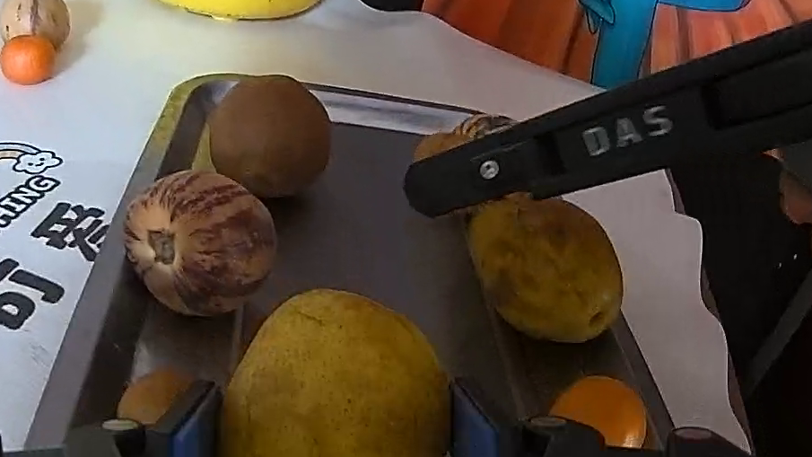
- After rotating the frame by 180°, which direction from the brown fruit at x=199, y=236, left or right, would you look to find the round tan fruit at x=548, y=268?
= left
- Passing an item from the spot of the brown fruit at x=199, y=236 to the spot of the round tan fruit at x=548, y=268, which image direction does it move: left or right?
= right
